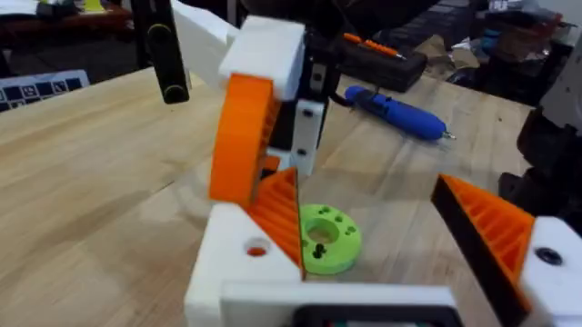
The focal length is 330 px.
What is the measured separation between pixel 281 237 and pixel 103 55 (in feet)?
11.21

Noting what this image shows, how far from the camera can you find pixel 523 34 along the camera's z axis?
5.435ft

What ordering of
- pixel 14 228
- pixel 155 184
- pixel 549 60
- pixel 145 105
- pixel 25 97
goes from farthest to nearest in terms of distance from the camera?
1. pixel 549 60
2. pixel 25 97
3. pixel 145 105
4. pixel 155 184
5. pixel 14 228

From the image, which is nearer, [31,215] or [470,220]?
[470,220]

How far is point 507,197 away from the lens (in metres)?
0.47

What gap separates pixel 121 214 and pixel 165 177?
0.08 meters

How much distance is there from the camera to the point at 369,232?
1.301ft

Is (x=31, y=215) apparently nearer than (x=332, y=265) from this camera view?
No

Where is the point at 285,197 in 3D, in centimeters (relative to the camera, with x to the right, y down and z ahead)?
(-0.1, 1.4, 15.1)

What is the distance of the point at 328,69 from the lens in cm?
20.4

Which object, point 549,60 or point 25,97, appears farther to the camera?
point 549,60

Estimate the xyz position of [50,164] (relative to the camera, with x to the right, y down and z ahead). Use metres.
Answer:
(-0.303, -0.003, 0.422)

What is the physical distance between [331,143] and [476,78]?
1.38m

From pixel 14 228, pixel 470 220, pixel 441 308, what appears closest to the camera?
pixel 441 308

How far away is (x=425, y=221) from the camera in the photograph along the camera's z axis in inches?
16.77

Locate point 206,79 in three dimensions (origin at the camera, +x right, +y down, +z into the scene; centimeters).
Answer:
(-7.0, -7.5, 28.4)

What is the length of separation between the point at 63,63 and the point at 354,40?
279.0 cm

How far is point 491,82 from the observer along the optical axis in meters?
1.68

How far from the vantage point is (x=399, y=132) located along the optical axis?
61.5 centimetres

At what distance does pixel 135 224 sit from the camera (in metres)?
0.36

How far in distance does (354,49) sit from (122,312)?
2.354 ft

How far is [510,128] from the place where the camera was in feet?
2.26

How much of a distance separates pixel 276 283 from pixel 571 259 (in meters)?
0.10
